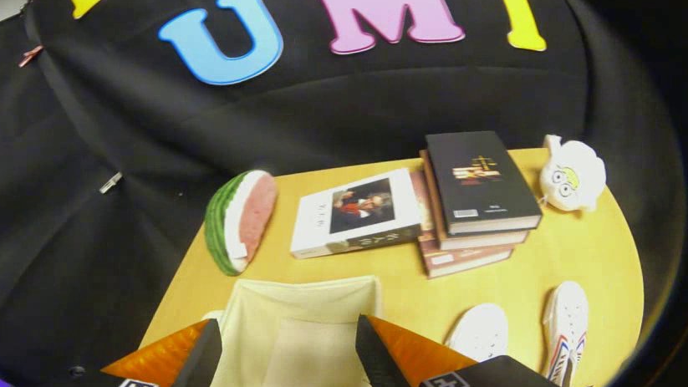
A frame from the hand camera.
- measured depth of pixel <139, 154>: 0.81 meters
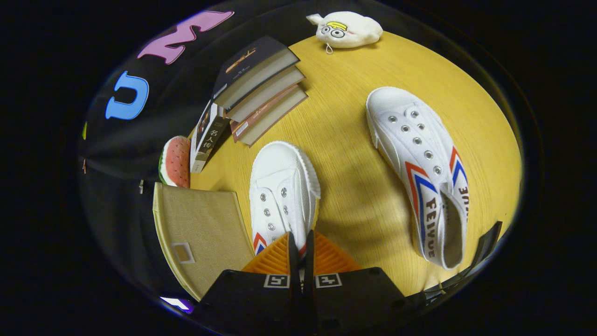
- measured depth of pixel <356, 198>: 0.19 meters
